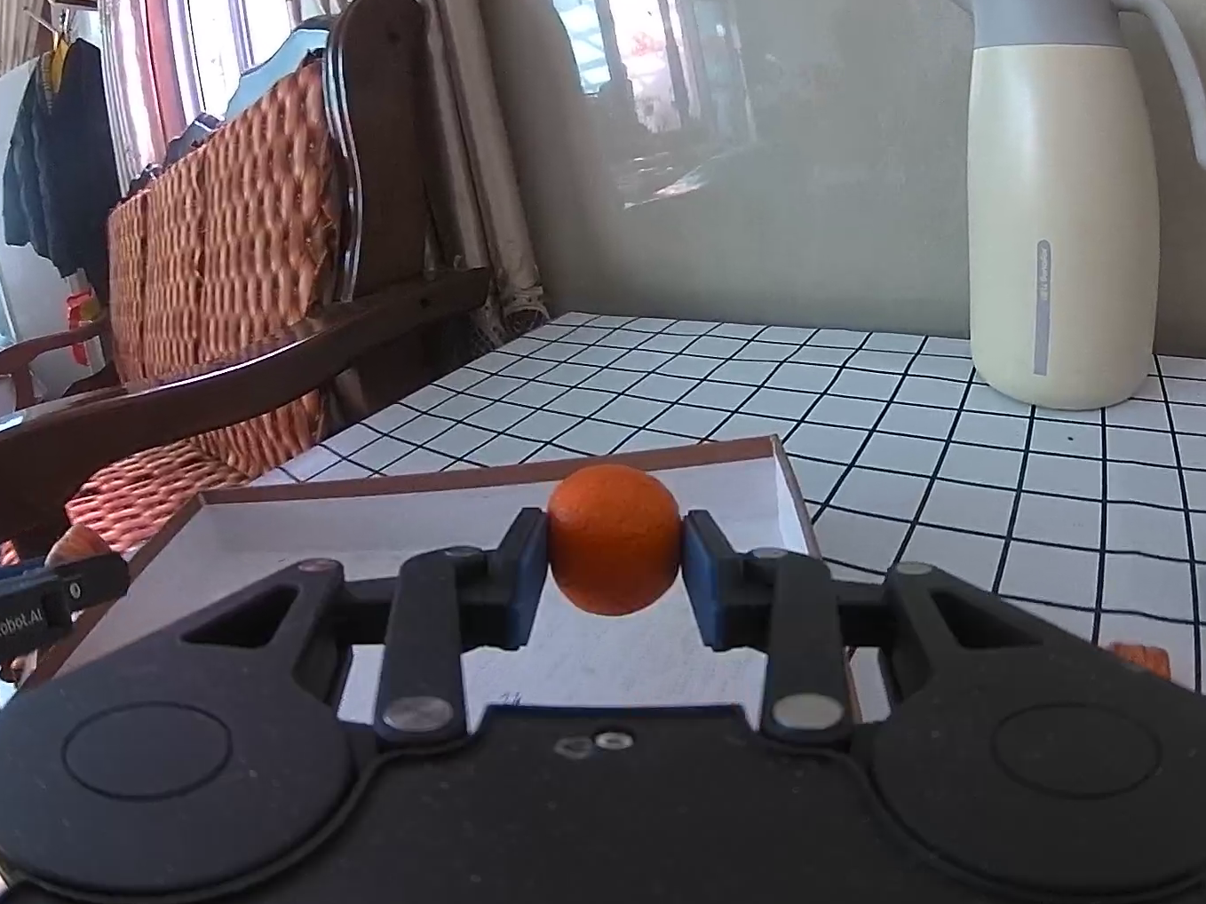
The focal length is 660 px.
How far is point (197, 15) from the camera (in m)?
1.410
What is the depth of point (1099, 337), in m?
0.309
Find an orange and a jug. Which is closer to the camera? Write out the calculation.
Orange: at (614, 524), depth ~ 12.5 cm
Jug: at (1063, 191), depth ~ 29.6 cm
Compare the depths: 12.5 < 29.6
Answer: orange
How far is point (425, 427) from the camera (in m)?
0.495
